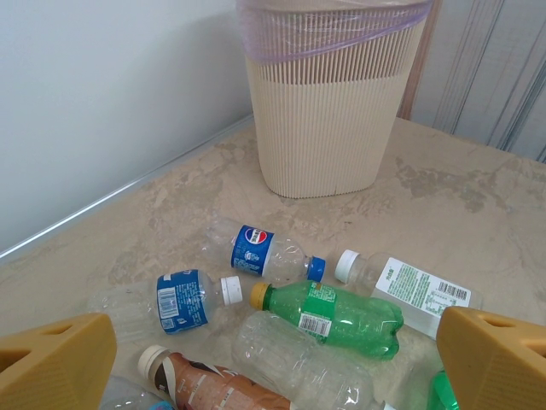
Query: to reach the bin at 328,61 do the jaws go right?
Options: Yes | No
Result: Yes
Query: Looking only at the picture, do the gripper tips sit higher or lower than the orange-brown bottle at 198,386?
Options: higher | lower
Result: higher
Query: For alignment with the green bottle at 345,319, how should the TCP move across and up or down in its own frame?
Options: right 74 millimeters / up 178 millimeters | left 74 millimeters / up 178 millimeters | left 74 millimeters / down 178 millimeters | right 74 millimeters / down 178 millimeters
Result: right 74 millimeters / down 178 millimeters
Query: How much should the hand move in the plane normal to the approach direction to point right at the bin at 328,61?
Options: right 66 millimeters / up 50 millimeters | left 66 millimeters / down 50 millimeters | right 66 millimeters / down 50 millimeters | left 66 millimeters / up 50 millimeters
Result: right 66 millimeters / up 50 millimeters
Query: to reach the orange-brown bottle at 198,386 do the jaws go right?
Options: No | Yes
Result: No
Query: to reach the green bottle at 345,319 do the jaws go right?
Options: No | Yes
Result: Yes
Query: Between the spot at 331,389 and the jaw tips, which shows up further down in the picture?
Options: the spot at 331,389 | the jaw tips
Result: the spot at 331,389
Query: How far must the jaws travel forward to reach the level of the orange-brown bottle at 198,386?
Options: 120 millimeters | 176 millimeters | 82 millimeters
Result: 120 millimeters
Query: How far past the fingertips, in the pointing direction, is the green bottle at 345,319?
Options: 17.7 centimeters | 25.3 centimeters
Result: 17.7 centimeters
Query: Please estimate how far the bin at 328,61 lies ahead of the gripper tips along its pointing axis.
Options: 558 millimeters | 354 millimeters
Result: 354 millimeters
